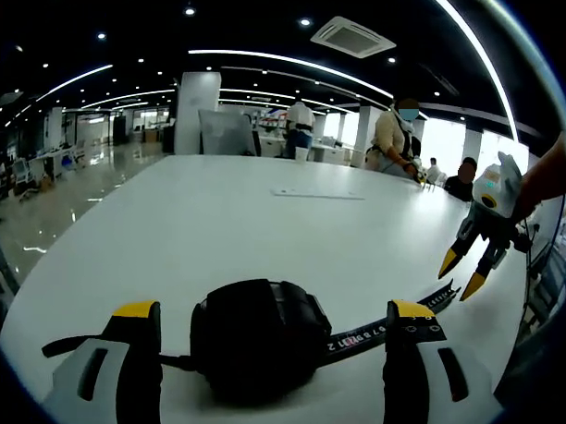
Which is farther from the spot the photo was taken from, the point at (305, 57) or the case @ (257, 335)?
=> The point at (305, 57) is further.
What's the z-distance of the point at (269, 248) from the camera? Roughly is fine.
=> 285mm, roughly.
Could you tell me how far apart the case @ (257, 335) and the point at (350, 124) really are? Roughly is fine.
=> Around 6206mm, point to point.
What's the camera depth reading for the point at (298, 218)? Roughly is fine.
=> It's about 398mm away.
What's the depth of the point at (141, 179) in this frame? Roughly is fine.
=> Around 499mm.
